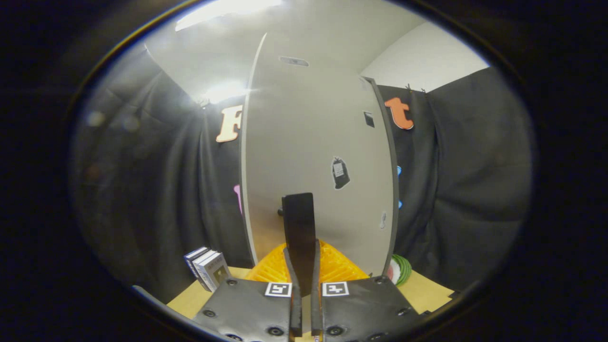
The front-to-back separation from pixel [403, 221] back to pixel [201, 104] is 117 mm.
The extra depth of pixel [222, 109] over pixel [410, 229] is 152 mm.
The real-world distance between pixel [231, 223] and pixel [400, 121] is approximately 1257 mm.
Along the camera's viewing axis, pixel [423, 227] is 754 mm out.
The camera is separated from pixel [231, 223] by 782 mm.
